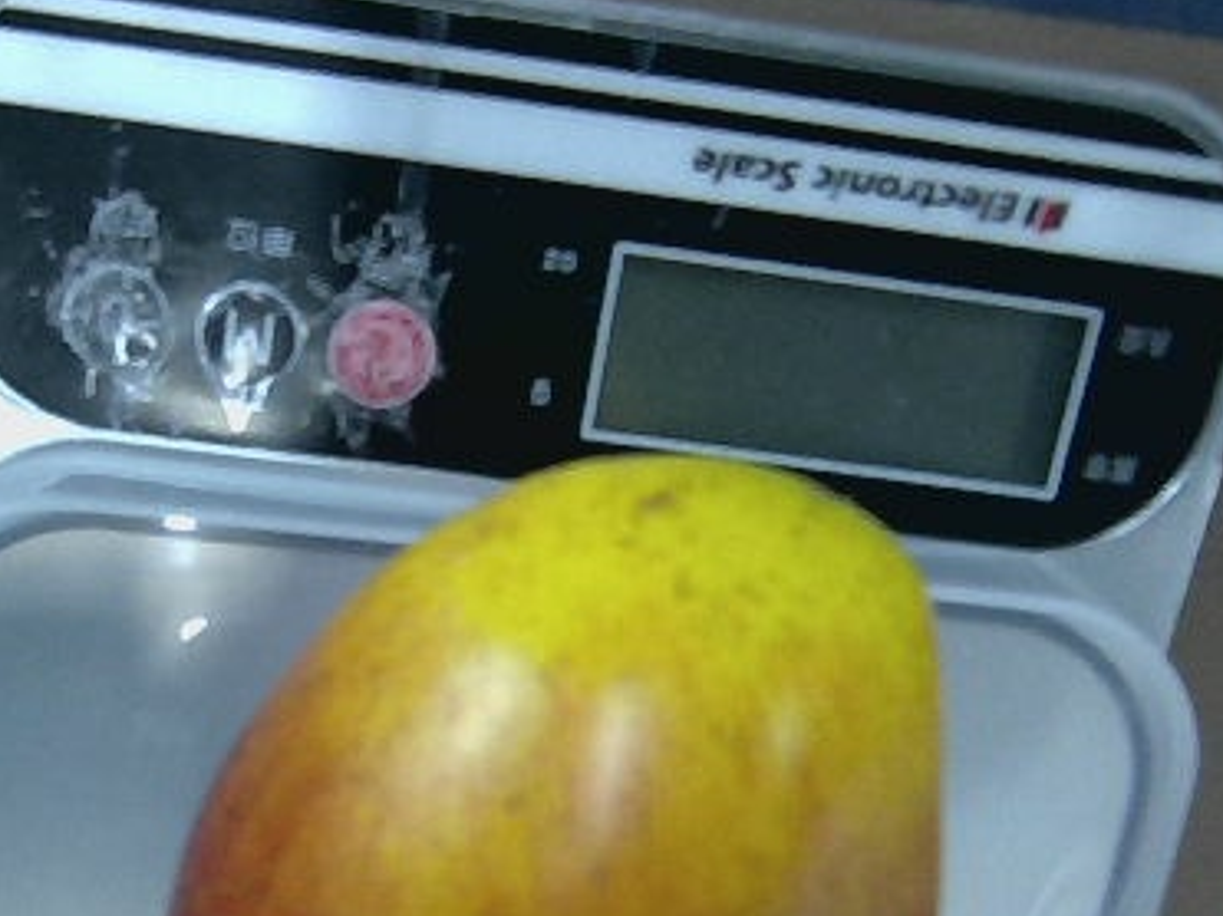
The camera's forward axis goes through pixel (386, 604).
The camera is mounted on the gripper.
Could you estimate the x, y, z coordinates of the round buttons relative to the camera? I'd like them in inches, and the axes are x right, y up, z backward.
(-0.6, 1.2, -6.8)
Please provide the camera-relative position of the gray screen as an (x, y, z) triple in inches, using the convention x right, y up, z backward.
(2.0, 1.1, -6.9)
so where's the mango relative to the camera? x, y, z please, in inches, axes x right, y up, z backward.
(0.5, -0.9, -4.4)
